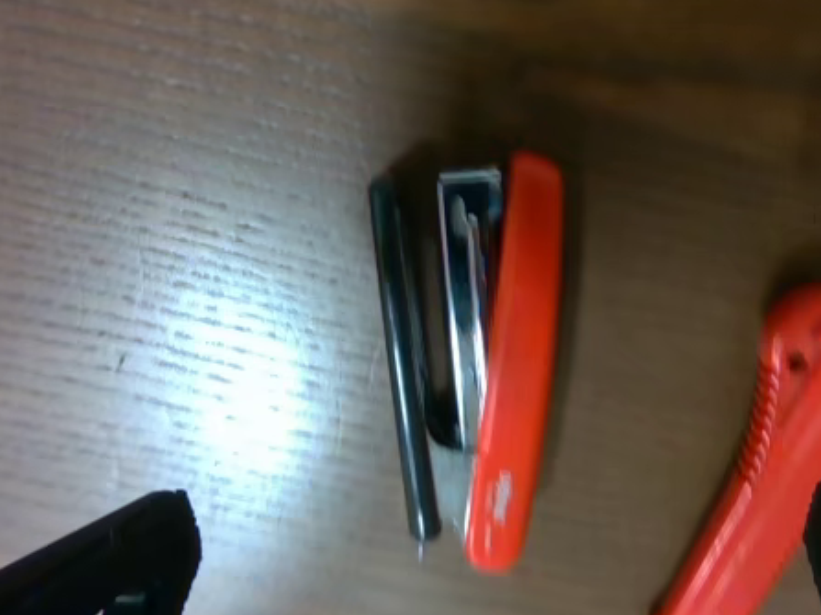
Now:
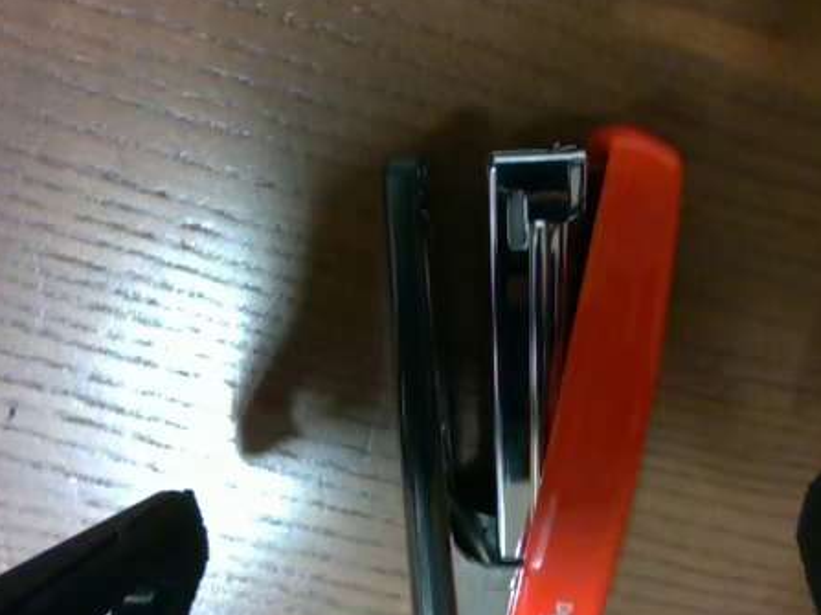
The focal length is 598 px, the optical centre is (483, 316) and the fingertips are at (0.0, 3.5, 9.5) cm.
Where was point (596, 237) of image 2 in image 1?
[507, 228]
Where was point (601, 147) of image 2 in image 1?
[510, 167]
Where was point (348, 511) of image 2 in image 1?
[357, 426]
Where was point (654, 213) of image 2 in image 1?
[545, 210]
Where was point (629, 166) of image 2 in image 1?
[526, 180]
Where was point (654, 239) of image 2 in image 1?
[545, 226]
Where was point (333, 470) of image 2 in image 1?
[346, 395]
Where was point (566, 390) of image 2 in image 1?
[496, 326]
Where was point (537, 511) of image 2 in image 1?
[483, 409]
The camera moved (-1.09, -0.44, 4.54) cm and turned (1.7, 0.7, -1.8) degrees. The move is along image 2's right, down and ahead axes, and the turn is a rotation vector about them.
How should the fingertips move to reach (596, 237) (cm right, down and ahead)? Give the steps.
Match in image 1: (507, 228)
Lens distortion: small
Without the rotation = (507, 228) rotated by (-1.7, -0.7, 1.8) degrees = (502, 247)
Shift in x = 502 - 596 = -94 px
Pixels from centre = 502 - 483 = 19 px
Depth = (focal length · move right - pixels from centre · move ahead) / shift = (598 · (-1.09) - 19 · 4.54) / (-94) = (-651.82 - 86.26) / (-94) = -738.08 / (-94) = 7.9 cm
Right of the camera = (x - centre x) · depth / focal length = (596 - 483) · 7.9 / 598 = 1.5 cm
Down from the camera = (y - centre y) · depth / focal length = (237 - 316) · 7.9 / 598 = -1.0 cm
Offset = (right, down, depth) - fingertips = (1.5, -1.0, 7.9) - (0.0, 3.5, 9.5) = (1.5, -4.5, -1.6) cm
Would the fingertips close on that exact spot? no
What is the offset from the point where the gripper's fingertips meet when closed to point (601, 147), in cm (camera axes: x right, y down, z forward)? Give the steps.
Match in image 1: (510, 167)
Lens distortion: small
Without the rotation = (510, 167) rotated by (-1.7, -0.7, 1.8) degrees = (507, 187)
Shift in x = 507 - 601 = -94 px
Pixels from centre = 507 - 483 = 24 px
Depth = (focal length · move right - pixels from centre · move ahead) / shift = (598 · (-1.09) - 24 · 4.54) / (-94) = (-651.82 - 108.96) / (-94) = -760.78 / (-94) = 8.1 cm
Right of the camera = (x - centre x) · depth / focal length = (601 - 483) · 8.1 / 598 = 1.6 cm
Down from the camera = (y - centre y) · depth / focal length = (147 - 316) · 8.1 / 598 = -2.3 cm
Offset = (right, down, depth) - fingertips = (1.6, -2.3, 8.1) - (0.0, 3.5, 9.5) = (1.6, -5.8, -1.4) cm
Would the fingertips close on that exact spot? no
